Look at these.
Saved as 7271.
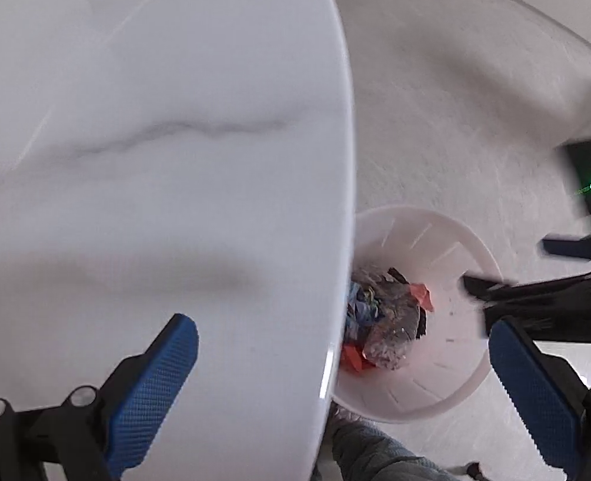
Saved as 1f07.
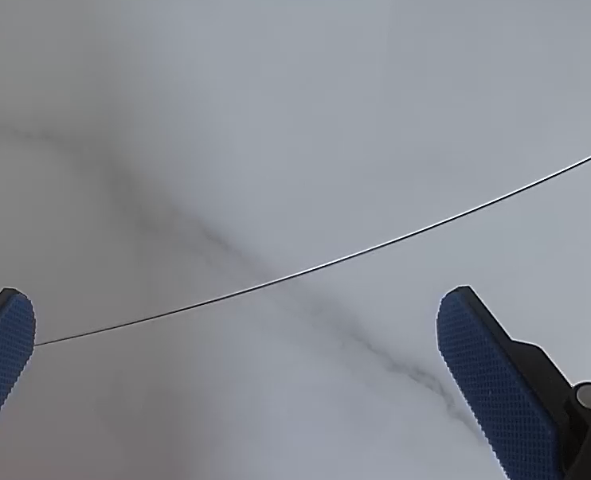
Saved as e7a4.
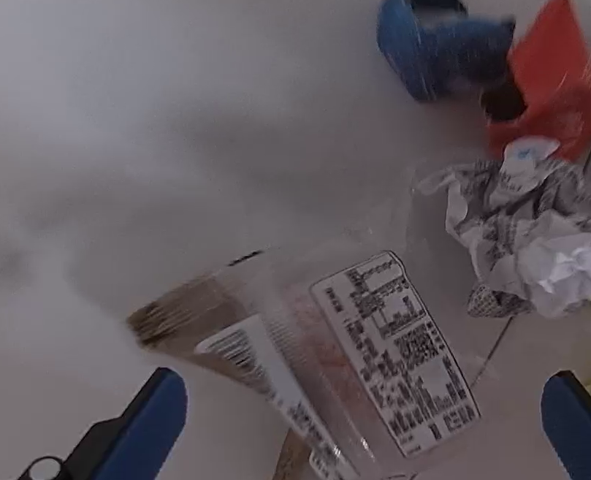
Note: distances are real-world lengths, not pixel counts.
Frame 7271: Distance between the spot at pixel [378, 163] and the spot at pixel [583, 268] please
768 mm

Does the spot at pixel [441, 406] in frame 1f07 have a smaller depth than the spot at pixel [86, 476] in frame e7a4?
no

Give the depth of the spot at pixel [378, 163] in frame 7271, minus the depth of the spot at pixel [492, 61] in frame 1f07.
618 mm

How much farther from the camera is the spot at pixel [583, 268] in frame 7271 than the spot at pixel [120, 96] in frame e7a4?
769 mm

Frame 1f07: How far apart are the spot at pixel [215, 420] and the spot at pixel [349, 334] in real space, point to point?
101 mm

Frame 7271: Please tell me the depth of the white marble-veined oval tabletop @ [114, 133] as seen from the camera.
201 mm

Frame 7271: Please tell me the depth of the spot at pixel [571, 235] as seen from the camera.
925 mm

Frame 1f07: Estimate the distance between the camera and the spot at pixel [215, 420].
298 mm

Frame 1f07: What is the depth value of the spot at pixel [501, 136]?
351 mm

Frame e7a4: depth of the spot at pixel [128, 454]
78 mm

